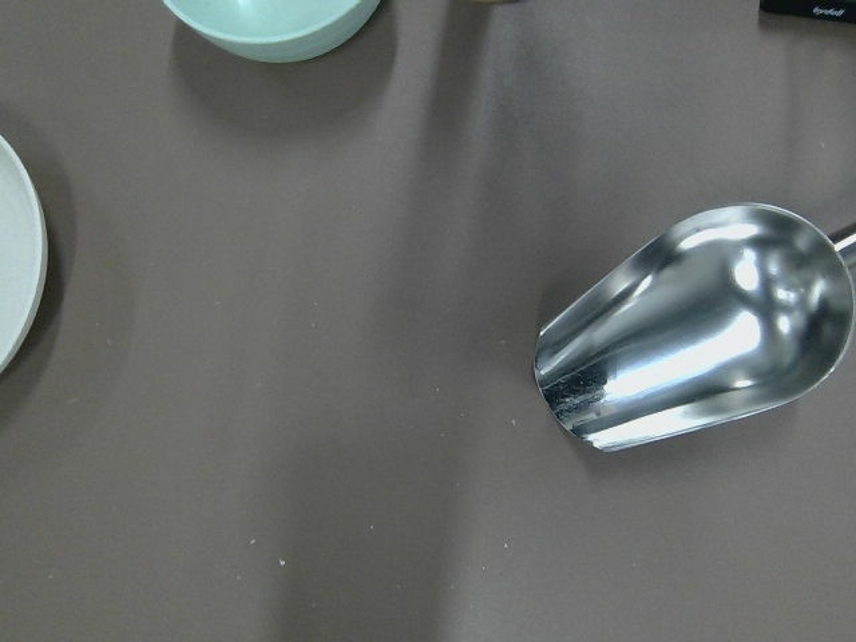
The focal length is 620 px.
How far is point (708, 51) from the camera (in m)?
0.34
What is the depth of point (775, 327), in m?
0.29
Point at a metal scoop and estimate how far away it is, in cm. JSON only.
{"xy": [724, 320], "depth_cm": 30.0}
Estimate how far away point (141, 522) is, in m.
0.34
